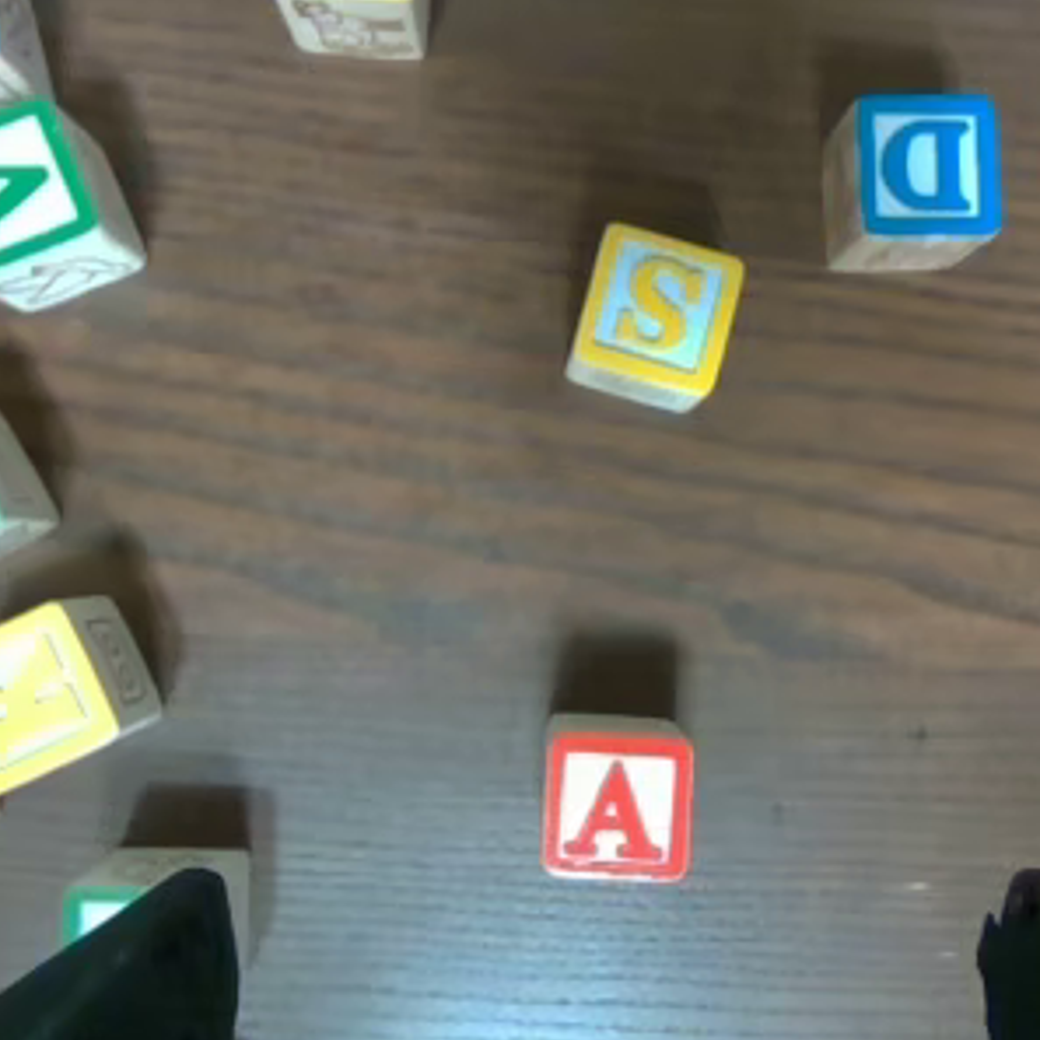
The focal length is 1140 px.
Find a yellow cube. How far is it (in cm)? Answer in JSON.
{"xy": [670, 285], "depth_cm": 23.4}
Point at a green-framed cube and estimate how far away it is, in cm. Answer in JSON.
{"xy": [15, 173], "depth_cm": 22.5}
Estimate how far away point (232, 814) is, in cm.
25.5
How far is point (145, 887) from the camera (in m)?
0.226
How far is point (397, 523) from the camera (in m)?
0.259
